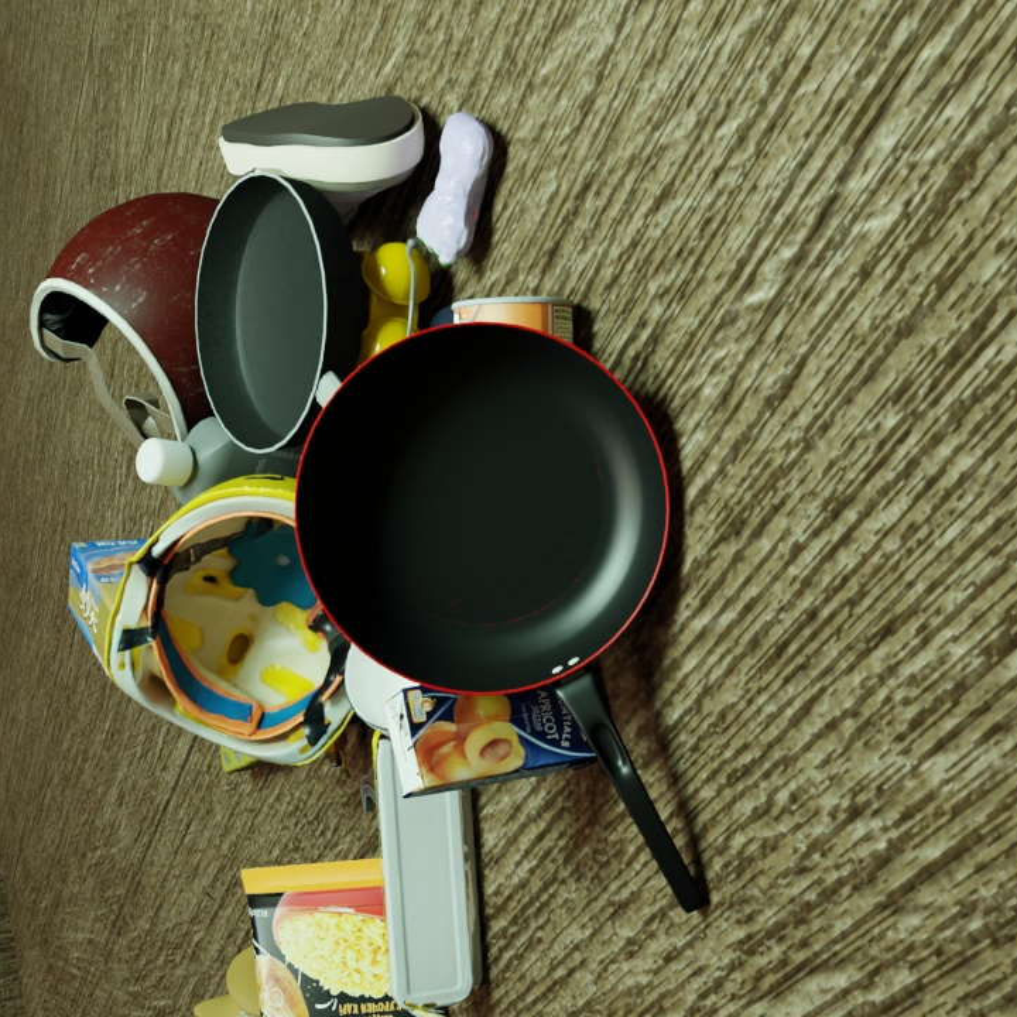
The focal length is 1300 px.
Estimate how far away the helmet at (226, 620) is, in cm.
102.1
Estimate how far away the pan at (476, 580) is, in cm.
74.0
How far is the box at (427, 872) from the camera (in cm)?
95.3
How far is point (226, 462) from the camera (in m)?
1.061
